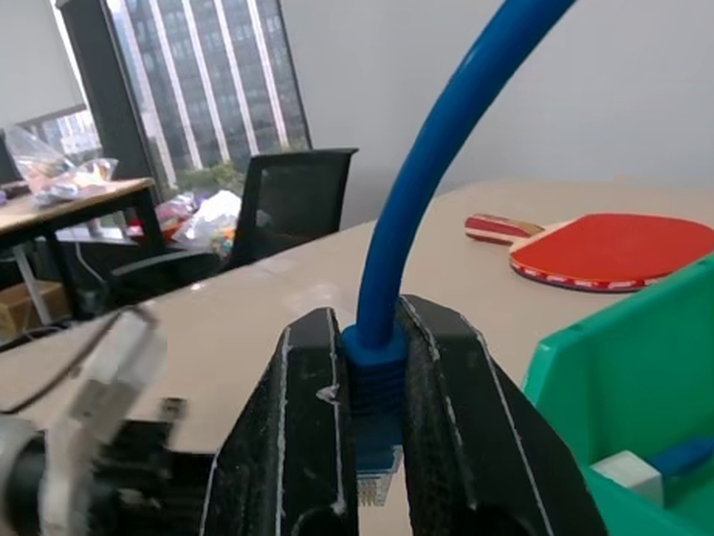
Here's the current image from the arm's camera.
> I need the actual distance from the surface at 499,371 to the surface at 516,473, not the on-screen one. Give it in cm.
Looks like 1.5 cm.
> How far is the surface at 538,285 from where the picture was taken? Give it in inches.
About 20.7 in.
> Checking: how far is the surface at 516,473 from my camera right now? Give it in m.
It's 0.063 m away.
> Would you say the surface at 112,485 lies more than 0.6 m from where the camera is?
no
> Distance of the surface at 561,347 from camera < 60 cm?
yes
